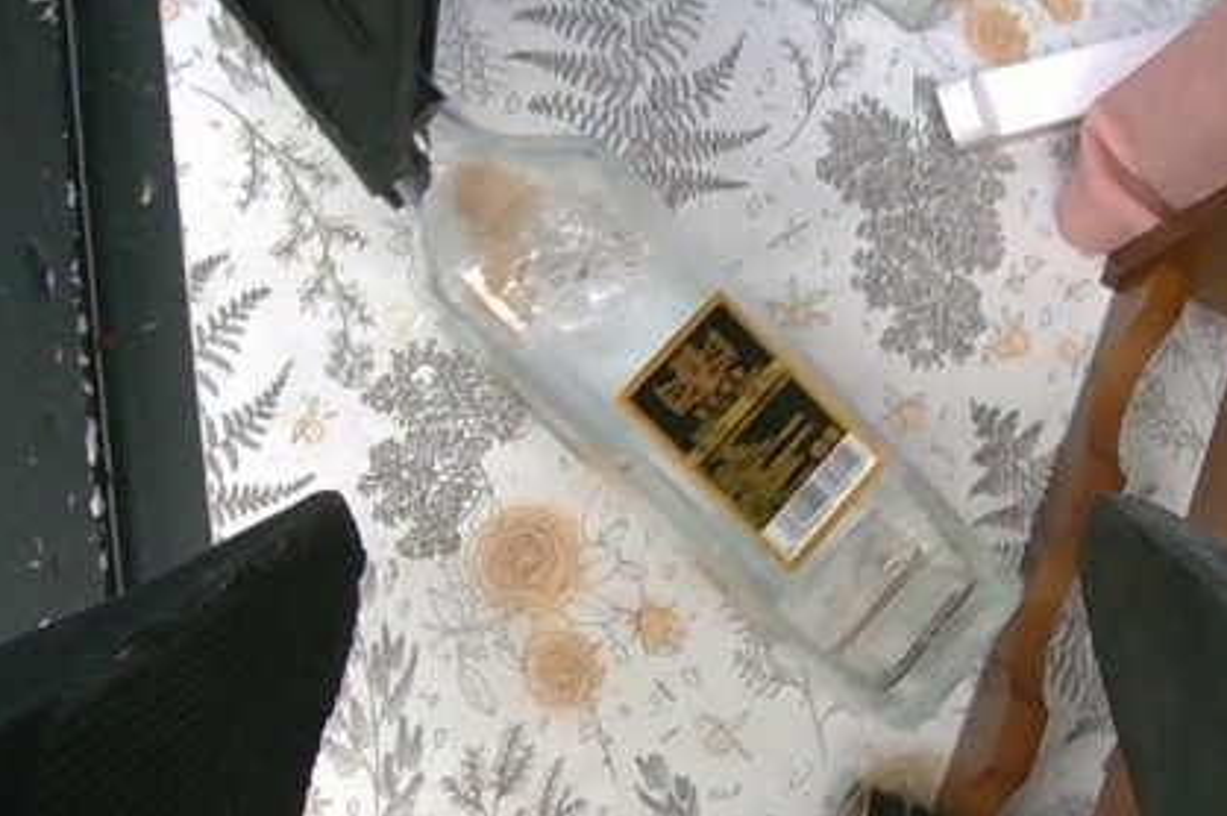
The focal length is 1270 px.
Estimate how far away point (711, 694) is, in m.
0.475
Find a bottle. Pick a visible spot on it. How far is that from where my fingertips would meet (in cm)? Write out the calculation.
Where the fingertips would meet: at (724, 520), depth ≈ 14.9 cm
Bottle: at (585, 303), depth ≈ 35.3 cm
Forward = object depth - fingertip depth = 35.3 - 14.9 = 20.4 cm
Right of the fingertips ≈ -4.0 cm
Down from the fingertips ≈ -3.5 cm
Distance = √(forward² + right² + down²) = √(20.4² + (-4.0)² + (-3.5)²) = 21.1 cm
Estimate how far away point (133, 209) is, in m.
0.467
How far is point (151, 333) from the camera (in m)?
0.459
